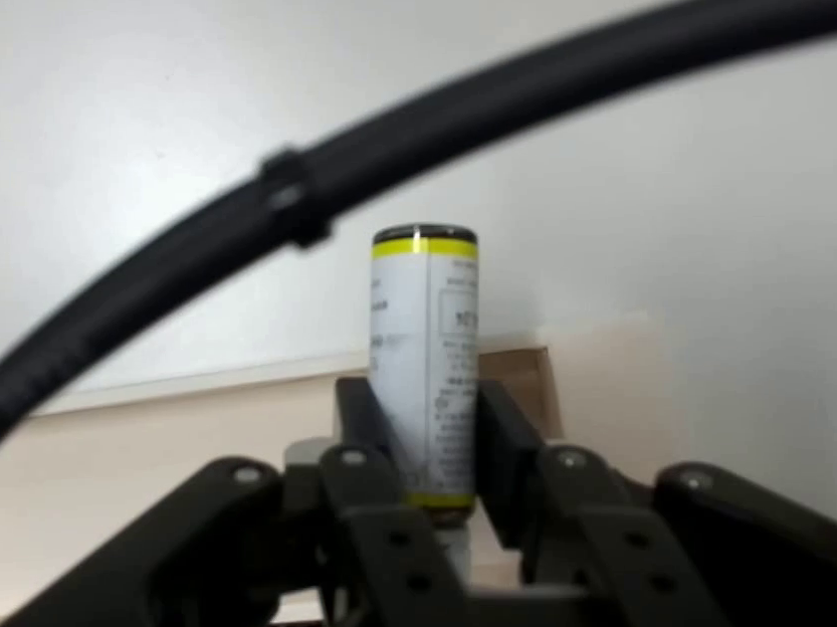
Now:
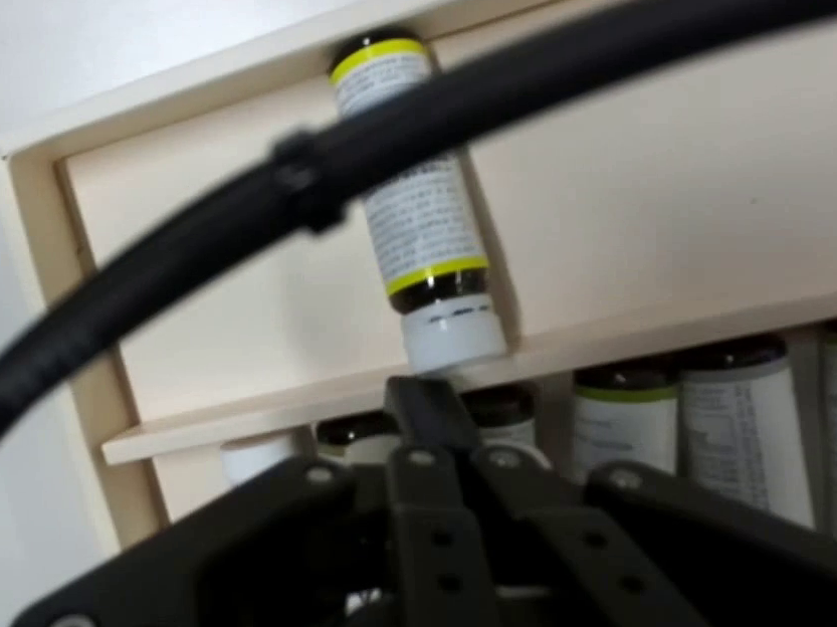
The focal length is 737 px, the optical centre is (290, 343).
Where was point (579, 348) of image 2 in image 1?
hidden
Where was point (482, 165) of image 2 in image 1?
hidden
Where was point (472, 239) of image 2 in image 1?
hidden
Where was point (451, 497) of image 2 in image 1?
on the gripper
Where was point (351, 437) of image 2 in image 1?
out of view
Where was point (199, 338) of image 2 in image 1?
[19, 565]
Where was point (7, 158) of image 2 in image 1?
out of view
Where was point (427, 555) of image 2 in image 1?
on the gripper
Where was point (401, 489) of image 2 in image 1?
on the gripper
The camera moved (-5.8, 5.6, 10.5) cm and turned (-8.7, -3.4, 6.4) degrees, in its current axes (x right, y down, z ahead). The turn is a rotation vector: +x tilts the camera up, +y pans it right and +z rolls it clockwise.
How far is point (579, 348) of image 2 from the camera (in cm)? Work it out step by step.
In image 1: hidden, so can't triangulate
Estimated depth ~ 17.5 cm
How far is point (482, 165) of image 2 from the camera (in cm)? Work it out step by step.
In image 1: hidden, so can't triangulate
Estimated depth ~ 19.0 cm
